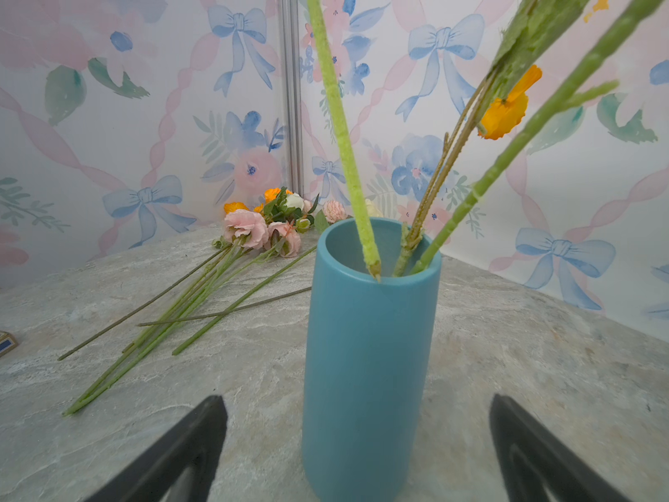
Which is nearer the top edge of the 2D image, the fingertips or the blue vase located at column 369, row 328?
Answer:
the blue vase located at column 369, row 328
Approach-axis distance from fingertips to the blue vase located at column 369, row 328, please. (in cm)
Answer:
~5.0 cm
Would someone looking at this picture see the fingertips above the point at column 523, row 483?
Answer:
yes
